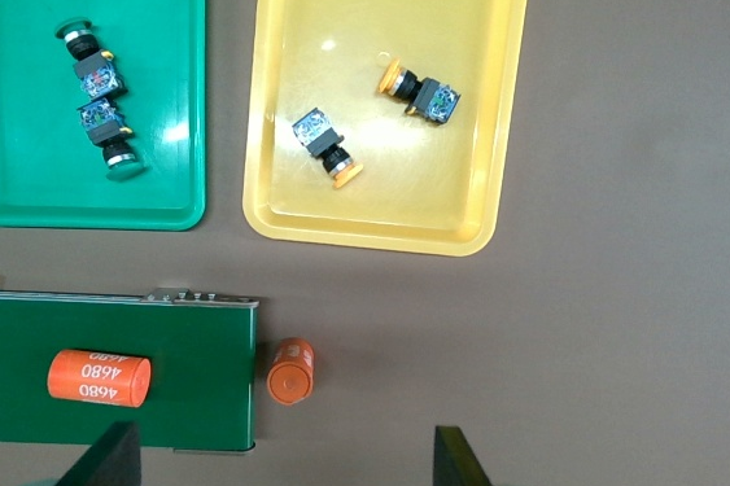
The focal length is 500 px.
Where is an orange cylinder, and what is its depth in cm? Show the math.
Location: (83, 376)
Endpoints: (49, 371), (150, 384)
Span in the image = sqrt((150 - 49)^2 + (384 - 371)^2) = 102 px
Physical span ≈ 9.4 cm
Depth = focal length * physical span / span in the image = 500 * 9.4 / 102 = 46.1 cm
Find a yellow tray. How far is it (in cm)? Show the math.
Location: (342, 5)
Endpoints: (252, 80), (511, 100)
Span in the image = sqrt((511 - 252)^2 + (100 - 80)^2) = 260 px
Physical span ≈ 26.4 cm
Depth = focal length * physical span / span in the image = 500 * 26.4 / 260 = 50.8 cm
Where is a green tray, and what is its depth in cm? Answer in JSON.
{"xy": [34, 171], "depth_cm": 54.0}
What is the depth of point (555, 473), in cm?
59.2
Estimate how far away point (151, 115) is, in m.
0.533
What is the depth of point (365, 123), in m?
0.535
